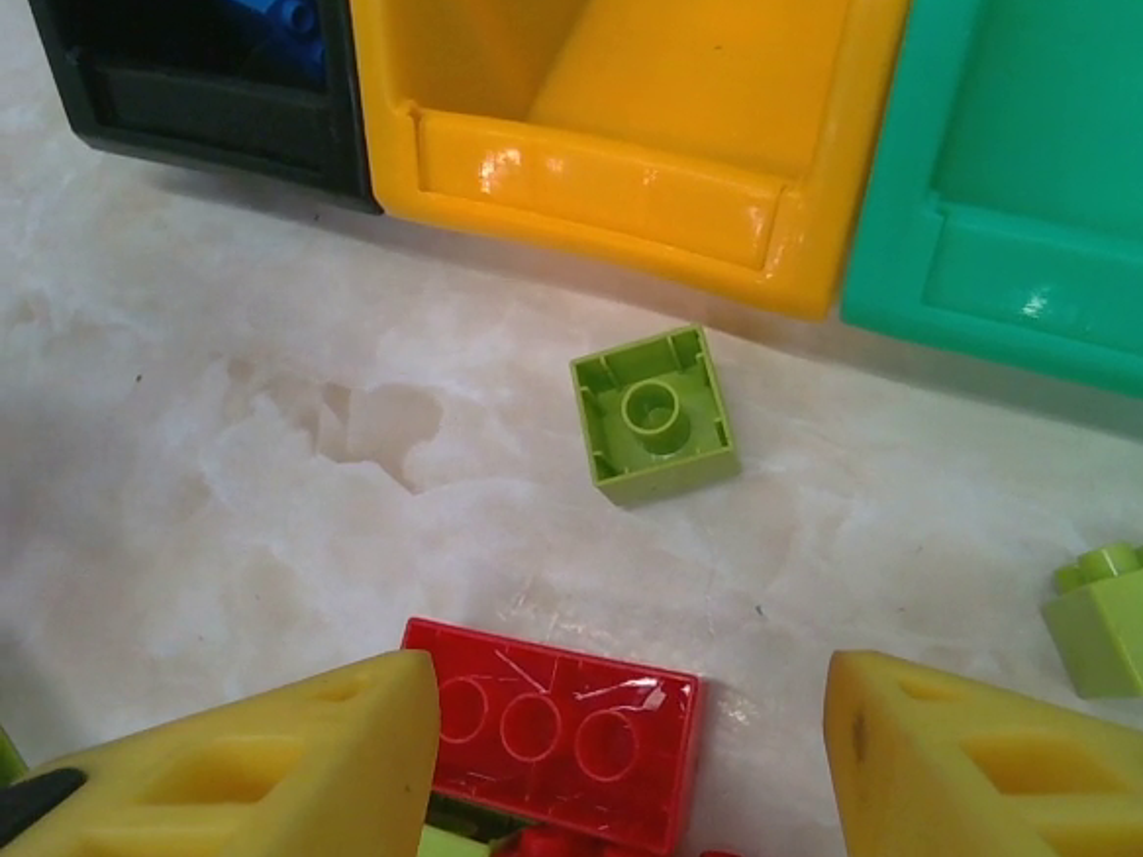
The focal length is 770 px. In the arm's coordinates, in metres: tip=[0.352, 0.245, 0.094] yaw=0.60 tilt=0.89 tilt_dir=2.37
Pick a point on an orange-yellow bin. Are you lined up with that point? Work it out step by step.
Orange-yellow bin: pixel (649, 99)
Going straight down, the gripper lands at: (711, 708)
Error right in the picture: about -0.011 m
Error up in the picture: about 0.168 m
Picture right, in the arm's axes = (cos(yaw), sin(yaw)) = (cos(0.60), sin(0.60)) = (0.825, 0.565)
Picture up, in the arm's axes = (-sin(yaw), cos(yaw)) = (-0.565, 0.825)
Move = error right * picture right + error up * picture up = -0.011 * (0.825, 0.565) + 0.168 * (-0.565, 0.825) = (-0.104, 0.132) m
Goal = tip + move = (0.352, 0.245) + (-0.104, 0.132) = (0.248, 0.377) m
Distance to move = sqrt((-0.104)^2 + 0.132^2) = 0.168 m
Lined up (within 0.02 m)? 0.168 >= 0.02, so no
